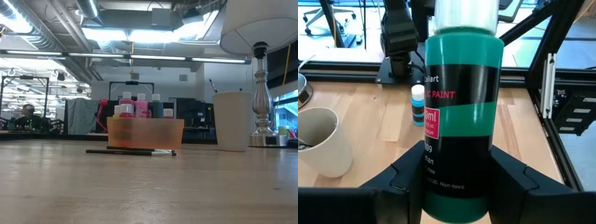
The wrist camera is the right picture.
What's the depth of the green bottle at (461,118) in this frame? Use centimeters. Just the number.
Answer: 7.7
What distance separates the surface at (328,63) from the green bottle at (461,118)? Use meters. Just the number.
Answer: 0.626
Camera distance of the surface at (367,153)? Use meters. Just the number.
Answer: 0.404
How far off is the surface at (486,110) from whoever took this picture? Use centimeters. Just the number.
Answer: 8.0
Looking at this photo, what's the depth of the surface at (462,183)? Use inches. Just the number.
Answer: 3.1
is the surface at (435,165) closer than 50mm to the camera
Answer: No
